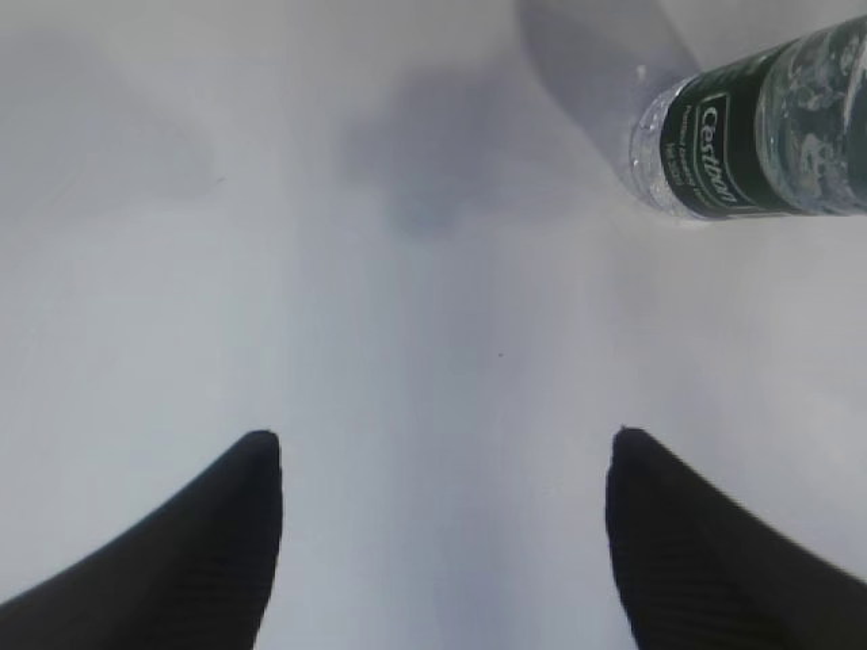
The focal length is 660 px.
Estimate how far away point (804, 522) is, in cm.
33.2
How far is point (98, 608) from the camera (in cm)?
6.8
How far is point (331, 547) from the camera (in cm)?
27.4
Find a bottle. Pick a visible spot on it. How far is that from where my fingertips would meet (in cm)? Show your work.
Where the fingertips would meet: pixel (446, 479), depth ≈ 12.0 cm
Bottle: pixel (760, 136), depth ≈ 21.5 cm
Forward = object depth - fingertip depth = 21.5 - 12.0 = 9.5 cm
Right of the fingertips ≈ 10.2 cm
Down from the fingertips ≈ -8.5 cm
Total distance = √(forward² + right² + down²) = √(9.5² + 10.2² + (-8.5)²) = 16.3 cm
